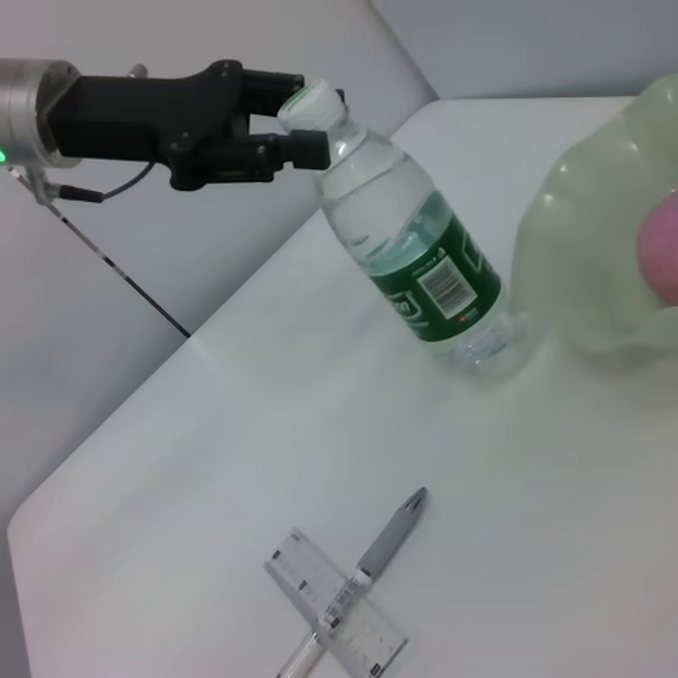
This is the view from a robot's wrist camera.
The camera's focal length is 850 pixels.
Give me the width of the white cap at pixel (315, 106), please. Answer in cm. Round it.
That'd be about 3 cm.
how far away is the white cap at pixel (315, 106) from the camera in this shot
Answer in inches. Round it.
Maybe 16 in.
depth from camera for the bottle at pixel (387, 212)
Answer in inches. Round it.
Roughly 17 in.
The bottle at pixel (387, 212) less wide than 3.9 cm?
no
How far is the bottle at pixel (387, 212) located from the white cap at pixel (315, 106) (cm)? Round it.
I'd say 6 cm.
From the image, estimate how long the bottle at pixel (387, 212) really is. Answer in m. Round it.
About 0.19 m.
